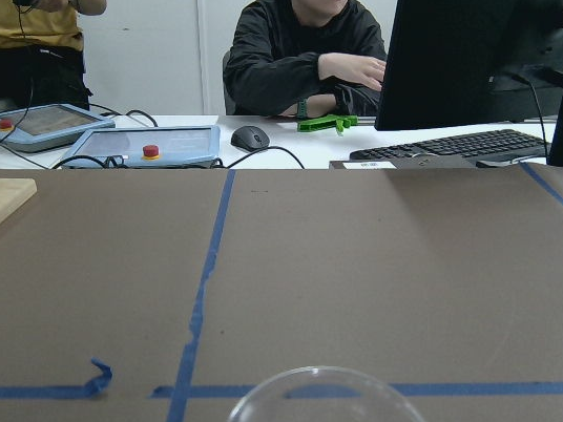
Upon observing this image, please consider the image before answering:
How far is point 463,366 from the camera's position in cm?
33.1

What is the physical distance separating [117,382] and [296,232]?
243 mm

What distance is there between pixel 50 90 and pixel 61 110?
0.738 feet

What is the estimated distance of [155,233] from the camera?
0.499 meters

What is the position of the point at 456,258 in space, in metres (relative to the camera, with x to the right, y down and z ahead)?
(0.165, 0.045, 0.460)

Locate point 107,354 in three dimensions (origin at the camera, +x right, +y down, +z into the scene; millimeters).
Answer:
(-122, 100, 338)

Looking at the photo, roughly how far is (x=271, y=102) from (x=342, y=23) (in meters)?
0.316

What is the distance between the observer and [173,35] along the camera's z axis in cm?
238.0

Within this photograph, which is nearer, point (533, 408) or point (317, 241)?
point (533, 408)

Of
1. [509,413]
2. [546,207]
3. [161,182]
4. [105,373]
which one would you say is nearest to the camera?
[509,413]

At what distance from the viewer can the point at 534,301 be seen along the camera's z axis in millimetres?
399

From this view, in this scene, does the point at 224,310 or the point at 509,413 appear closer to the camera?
the point at 509,413

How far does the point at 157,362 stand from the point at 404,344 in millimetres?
176

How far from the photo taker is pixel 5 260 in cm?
44.7

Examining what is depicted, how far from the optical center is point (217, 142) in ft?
3.308

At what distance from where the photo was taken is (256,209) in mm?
553

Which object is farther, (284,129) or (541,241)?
(284,129)

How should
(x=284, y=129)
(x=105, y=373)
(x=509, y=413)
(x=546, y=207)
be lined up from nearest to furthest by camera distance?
(x=509, y=413) < (x=105, y=373) < (x=546, y=207) < (x=284, y=129)

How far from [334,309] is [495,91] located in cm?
52.5

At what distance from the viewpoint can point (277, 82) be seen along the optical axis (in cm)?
117.7

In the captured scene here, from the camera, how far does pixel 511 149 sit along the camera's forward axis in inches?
40.57

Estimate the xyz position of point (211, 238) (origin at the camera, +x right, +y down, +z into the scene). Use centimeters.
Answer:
(-7.1, 2.8, 49.1)

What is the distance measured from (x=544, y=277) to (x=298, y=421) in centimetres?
27.3
